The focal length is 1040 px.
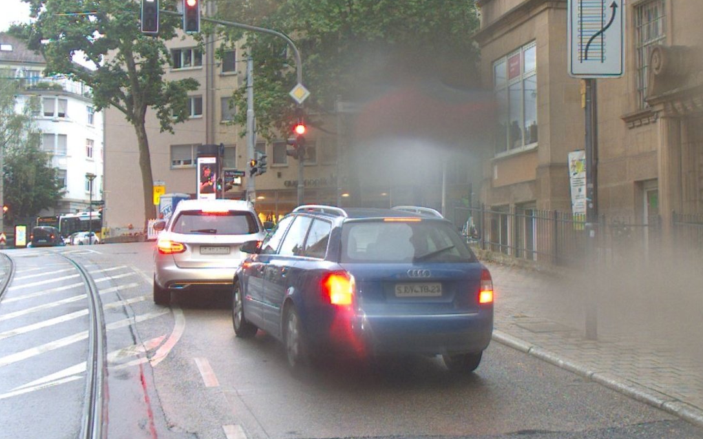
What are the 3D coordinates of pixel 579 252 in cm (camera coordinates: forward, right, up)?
(2038, 441, -61)

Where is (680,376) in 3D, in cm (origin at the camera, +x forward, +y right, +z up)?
(910, 282, -129)

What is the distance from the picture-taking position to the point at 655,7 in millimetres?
19482

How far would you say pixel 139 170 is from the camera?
67.9 metres

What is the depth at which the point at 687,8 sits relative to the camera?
18019 mm

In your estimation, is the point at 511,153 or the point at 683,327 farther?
the point at 511,153

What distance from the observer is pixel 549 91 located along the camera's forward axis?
21287mm

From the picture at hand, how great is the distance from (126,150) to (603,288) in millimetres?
54801

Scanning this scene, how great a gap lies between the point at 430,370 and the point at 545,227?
1290cm

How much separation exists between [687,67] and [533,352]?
826cm

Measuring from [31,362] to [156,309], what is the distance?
15.3 feet

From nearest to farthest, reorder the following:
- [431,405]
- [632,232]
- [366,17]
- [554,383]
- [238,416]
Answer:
[238,416] < [431,405] < [554,383] < [632,232] < [366,17]

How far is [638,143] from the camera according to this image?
19711 millimetres

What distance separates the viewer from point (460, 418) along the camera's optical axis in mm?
7953

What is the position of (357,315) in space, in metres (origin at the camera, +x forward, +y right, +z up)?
(8.51, 0.05, -0.74)

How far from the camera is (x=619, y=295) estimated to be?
1637 centimetres

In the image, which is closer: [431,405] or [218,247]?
[431,405]

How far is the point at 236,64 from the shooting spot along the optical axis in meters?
65.6

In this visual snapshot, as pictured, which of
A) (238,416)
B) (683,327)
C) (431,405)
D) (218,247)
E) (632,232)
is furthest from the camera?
(632,232)

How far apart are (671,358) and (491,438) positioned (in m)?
3.60

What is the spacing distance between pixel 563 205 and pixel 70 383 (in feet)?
46.3

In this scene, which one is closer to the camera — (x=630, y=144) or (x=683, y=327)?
(x=683, y=327)

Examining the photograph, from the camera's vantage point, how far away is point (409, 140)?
60428 mm
